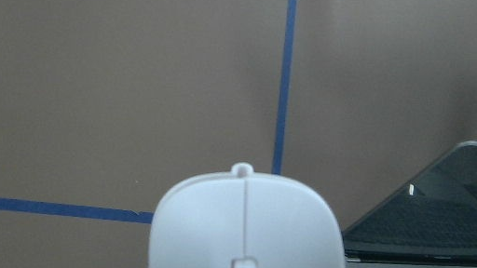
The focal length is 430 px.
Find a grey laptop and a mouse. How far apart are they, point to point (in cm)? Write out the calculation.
Grey laptop: at (429, 252), depth ≈ 45.7 cm
Mouse: at (246, 241), depth ≈ 12.8 cm
Gap in the image plane ≈ 25.4 cm
Depth gap = 45.7 − 12.8 = 32.9 cm
Straight-line distance = √(gap in the image plane² + depth gap²) = √(25.4² + 32.9²) = 41.6 cm
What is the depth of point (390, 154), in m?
0.482
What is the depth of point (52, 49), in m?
0.401
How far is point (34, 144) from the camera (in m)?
0.382
